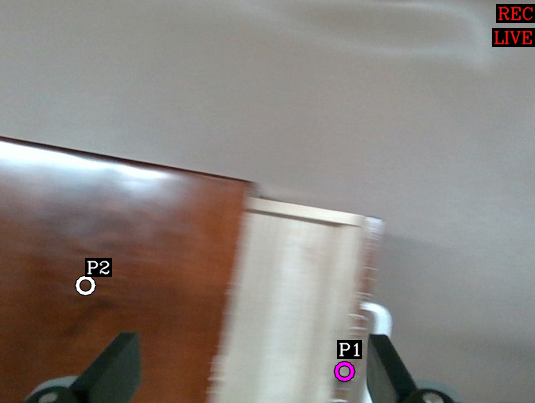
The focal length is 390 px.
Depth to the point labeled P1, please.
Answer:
around 0.362 metres
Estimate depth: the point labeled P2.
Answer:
around 0.312 metres
